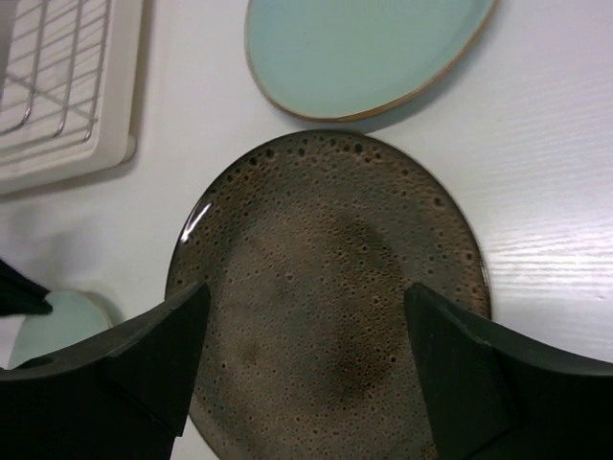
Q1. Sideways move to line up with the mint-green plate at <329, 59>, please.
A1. 1.7 cm to the right

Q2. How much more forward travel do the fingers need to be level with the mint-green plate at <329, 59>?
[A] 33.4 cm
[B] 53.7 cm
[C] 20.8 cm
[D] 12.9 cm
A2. C

